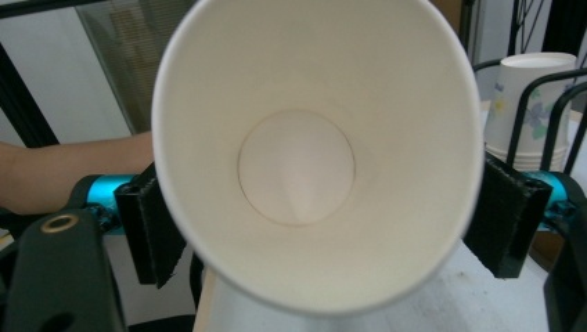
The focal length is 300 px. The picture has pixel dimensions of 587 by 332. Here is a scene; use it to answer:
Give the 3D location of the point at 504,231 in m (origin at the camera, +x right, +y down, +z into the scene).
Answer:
(0.053, 0.016, 0.074)

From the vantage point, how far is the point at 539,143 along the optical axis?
0.271m

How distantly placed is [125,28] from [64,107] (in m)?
0.643

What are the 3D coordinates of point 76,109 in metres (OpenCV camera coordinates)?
(-1.403, -0.362, 1.939)

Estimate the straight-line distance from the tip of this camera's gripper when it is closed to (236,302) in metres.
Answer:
0.187

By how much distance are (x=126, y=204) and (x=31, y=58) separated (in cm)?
233.9

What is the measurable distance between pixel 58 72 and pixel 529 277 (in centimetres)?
235.8

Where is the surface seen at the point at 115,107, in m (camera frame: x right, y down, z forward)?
(-1.191, -0.393, 2.010)

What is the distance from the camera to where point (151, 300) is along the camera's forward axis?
95.3cm

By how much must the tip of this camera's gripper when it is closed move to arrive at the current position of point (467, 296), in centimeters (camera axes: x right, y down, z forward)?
(12.1, 9.1, 11.0)

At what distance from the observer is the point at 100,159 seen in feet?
1.100

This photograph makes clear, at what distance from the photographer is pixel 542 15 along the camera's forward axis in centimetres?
120.8

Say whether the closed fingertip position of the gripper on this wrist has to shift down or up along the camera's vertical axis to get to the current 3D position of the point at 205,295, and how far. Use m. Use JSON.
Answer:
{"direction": "down", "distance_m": 0.108}

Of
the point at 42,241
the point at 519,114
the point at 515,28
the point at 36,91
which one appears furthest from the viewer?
the point at 36,91

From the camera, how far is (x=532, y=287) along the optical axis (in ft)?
0.721

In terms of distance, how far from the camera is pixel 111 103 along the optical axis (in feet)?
6.533

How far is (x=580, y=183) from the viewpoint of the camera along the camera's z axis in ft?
1.019

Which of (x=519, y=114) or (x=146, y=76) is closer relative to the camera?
(x=519, y=114)

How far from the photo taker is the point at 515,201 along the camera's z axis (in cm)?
7.1

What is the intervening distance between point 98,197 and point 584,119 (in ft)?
1.212

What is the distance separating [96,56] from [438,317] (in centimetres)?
224.6

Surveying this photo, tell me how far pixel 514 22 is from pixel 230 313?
1348mm

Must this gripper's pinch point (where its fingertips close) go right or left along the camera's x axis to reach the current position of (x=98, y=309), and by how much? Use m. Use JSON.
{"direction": "left", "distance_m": 0.038}

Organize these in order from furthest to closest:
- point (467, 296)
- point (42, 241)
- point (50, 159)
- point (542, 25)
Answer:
1. point (542, 25)
2. point (50, 159)
3. point (467, 296)
4. point (42, 241)

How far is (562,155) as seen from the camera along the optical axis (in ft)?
0.906

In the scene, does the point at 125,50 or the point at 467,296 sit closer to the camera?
the point at 467,296

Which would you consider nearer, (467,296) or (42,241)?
(42,241)
